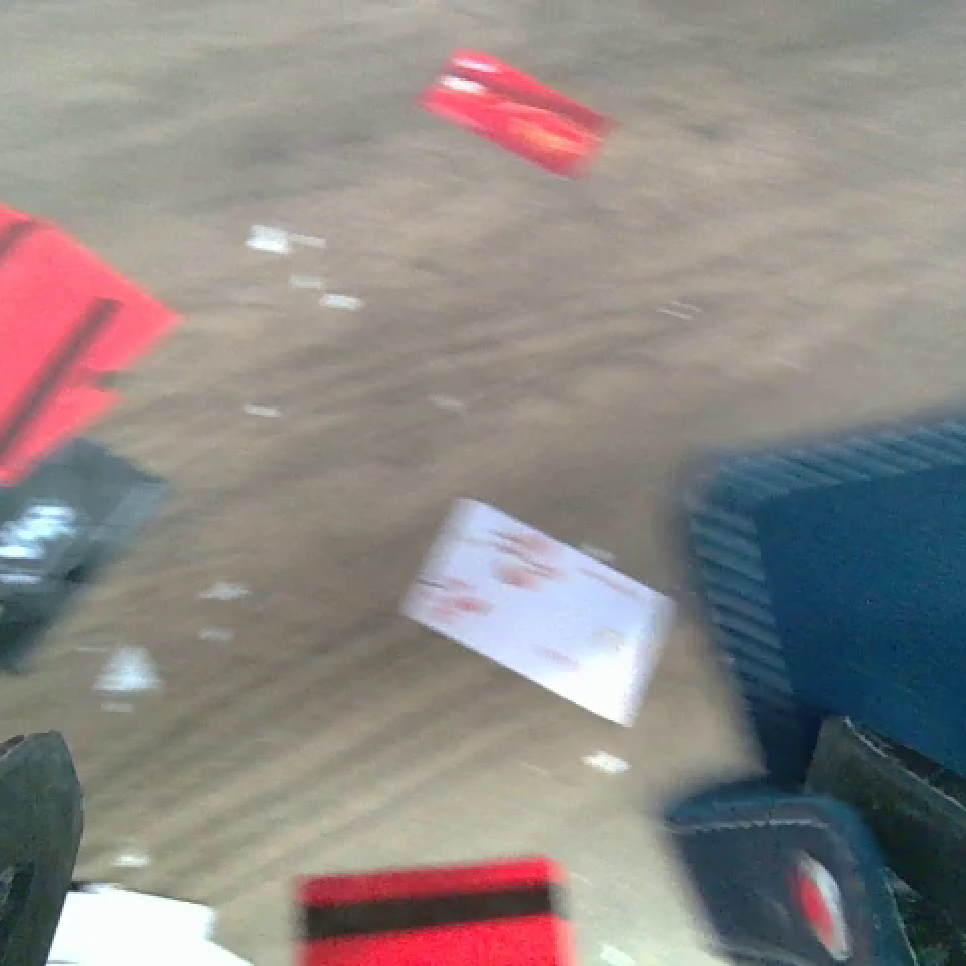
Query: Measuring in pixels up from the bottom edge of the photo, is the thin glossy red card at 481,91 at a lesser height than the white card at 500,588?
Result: no
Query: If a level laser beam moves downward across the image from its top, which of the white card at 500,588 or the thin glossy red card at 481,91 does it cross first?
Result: the thin glossy red card
